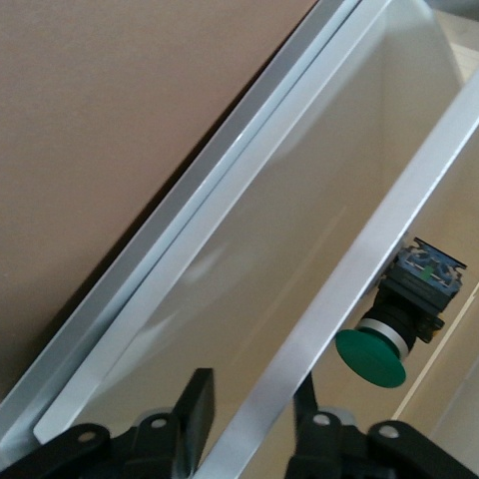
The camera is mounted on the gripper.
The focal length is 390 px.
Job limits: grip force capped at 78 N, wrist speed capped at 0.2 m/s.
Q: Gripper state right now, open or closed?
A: Open
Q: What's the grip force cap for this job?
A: 78 N
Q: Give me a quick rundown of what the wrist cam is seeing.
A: Black gripper fingers come in from the bottom edge, over what looks like an open drawer or bin with pale inner walls and silvery rails running diagonally. A push-button style part with a round green cap and a black body is on the right. A plain brown surface fills the upper left.
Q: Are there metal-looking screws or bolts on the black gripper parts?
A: Yes, several.
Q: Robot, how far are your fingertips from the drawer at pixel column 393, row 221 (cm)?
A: 9.2
